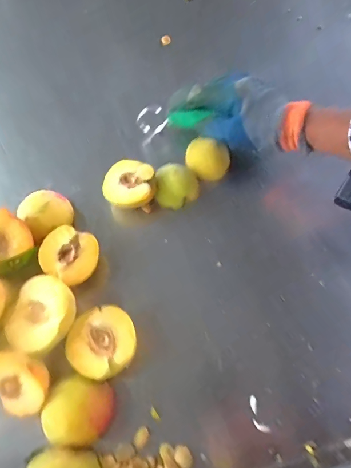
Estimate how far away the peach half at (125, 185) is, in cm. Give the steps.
Opposite edges: (102, 186), (155, 186)
Real size ≈ 6.1 cm
Size in the image = 155 − 102 = 53 px
Focal length ≈ 340 px
Distance = focal length × real size ÷ size in the image = 340 × 6.1 ÷ 53 = 39.1 cm
